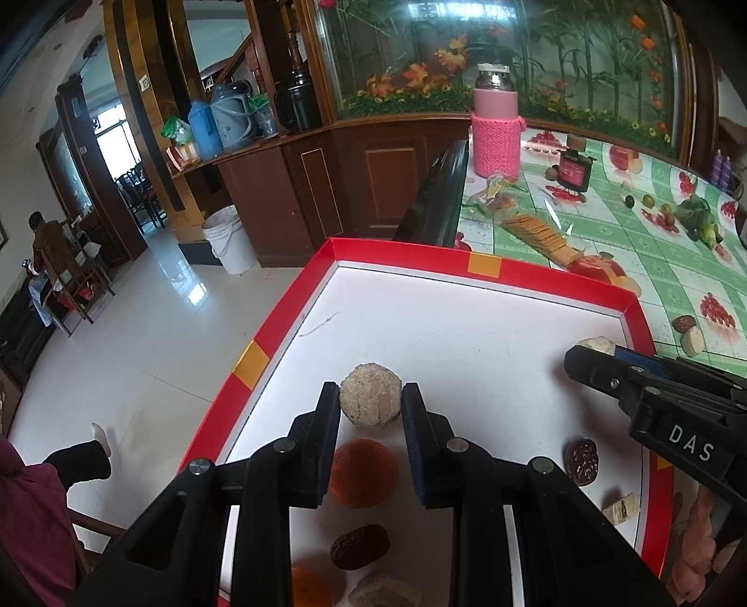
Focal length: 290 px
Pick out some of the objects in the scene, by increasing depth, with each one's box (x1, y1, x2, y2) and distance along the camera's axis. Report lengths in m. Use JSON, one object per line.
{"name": "dried red date", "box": [330, 524, 390, 571], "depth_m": 0.094}
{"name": "dried red date", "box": [564, 439, 599, 487], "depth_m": 0.103}
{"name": "orange fruit", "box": [329, 439, 398, 508], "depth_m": 0.111}
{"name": "red white tray", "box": [183, 239, 673, 607], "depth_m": 0.177}
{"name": "pink bottle", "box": [471, 64, 526, 178], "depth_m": 0.310}
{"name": "gray kettle", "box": [210, 80, 254, 152], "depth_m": 0.938}
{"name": "blue plastic jug", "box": [188, 100, 224, 161], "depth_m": 0.991}
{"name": "white plastic bucket", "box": [202, 205, 257, 275], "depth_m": 1.476}

